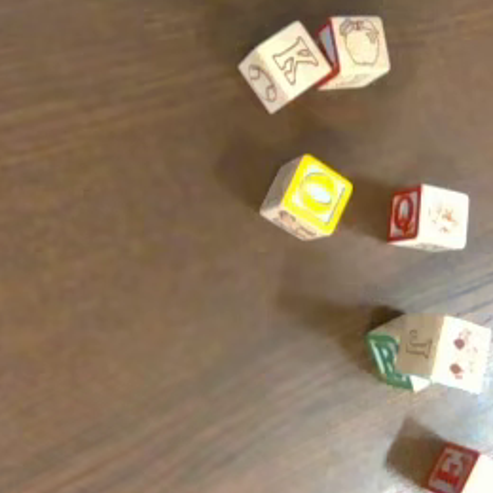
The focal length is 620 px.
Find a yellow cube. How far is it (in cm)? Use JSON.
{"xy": [306, 201], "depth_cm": 29.8}
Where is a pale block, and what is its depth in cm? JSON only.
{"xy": [285, 67], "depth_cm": 30.3}
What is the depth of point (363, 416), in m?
0.328
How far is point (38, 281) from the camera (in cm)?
27.8
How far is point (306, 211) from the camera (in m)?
0.298
